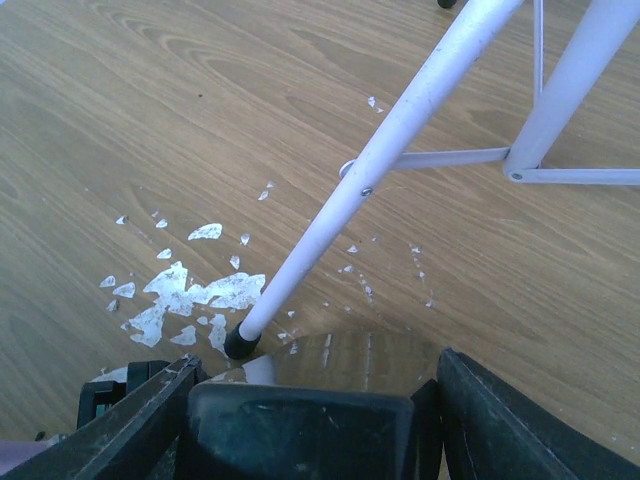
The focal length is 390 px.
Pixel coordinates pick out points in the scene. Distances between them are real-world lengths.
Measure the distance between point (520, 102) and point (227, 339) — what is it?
295 mm

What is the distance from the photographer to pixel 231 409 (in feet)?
0.233

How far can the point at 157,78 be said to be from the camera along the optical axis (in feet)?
1.235

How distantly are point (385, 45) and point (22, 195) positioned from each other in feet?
1.152

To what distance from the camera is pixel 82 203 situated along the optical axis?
12.85 inches

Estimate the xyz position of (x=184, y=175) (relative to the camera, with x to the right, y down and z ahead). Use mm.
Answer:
(-115, -55, 326)

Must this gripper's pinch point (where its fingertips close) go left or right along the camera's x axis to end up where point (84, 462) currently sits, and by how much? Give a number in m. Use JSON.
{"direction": "left", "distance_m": 0.033}

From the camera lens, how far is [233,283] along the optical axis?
0.283 m

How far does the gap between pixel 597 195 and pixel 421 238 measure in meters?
0.132

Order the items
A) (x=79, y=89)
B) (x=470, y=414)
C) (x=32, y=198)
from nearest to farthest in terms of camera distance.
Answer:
(x=470, y=414), (x=32, y=198), (x=79, y=89)

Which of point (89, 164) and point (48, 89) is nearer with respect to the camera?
point (89, 164)

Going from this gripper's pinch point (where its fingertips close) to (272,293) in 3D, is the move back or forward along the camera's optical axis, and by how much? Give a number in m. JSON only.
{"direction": "forward", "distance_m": 0.112}

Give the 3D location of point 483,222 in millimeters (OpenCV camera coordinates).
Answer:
(117, -14, 281)

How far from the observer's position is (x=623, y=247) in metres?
0.263

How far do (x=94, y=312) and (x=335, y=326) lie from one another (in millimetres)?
178

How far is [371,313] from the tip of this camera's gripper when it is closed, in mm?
172

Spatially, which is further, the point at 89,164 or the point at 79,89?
the point at 79,89

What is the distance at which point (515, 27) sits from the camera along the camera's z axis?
354mm

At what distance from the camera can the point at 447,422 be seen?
93 mm

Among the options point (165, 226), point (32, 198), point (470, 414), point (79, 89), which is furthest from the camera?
point (79, 89)

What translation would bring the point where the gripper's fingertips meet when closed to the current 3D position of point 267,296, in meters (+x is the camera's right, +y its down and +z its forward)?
(-0.030, -0.003, 0.115)

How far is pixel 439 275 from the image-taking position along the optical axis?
0.269 metres

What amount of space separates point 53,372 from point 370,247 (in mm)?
239

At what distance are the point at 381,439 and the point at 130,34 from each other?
1.557ft

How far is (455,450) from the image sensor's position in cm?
8.8

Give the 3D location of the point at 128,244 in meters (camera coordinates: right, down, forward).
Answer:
(-0.152, 0.002, 0.305)
